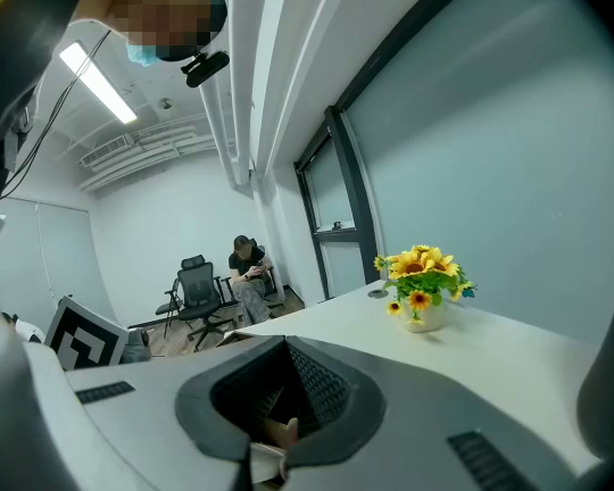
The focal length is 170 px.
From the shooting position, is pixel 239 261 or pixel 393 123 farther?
pixel 239 261

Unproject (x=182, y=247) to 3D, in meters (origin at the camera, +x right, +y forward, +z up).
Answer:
(-2.064, 2.453, -0.015)

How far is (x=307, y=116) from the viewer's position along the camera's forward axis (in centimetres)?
106.0

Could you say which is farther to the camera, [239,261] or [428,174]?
[239,261]

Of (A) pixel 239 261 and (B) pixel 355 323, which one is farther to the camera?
(A) pixel 239 261

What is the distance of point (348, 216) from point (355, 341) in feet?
3.726

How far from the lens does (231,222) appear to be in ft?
8.885

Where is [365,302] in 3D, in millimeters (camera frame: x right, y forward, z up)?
(186, 521, -179)

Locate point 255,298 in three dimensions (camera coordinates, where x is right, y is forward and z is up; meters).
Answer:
(-0.490, 1.558, -0.507)

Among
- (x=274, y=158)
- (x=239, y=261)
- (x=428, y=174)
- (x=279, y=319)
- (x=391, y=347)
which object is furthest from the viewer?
(x=239, y=261)

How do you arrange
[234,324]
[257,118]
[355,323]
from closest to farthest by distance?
[355,323] < [257,118] < [234,324]

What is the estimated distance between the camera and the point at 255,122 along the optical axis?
55.98 inches

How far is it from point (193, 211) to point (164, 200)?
1.940 feet

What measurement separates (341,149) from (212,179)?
95.70 inches

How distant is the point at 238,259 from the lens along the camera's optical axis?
1839 millimetres

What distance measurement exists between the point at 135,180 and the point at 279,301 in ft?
10.874

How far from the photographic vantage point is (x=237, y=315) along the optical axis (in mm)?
2305

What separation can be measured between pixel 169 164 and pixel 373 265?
3.415 meters

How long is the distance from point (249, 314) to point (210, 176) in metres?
2.360

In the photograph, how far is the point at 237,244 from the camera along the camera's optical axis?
1710mm

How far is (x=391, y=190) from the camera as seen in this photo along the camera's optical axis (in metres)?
0.912

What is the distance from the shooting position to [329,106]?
38.80 inches

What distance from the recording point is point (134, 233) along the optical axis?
7.058 feet
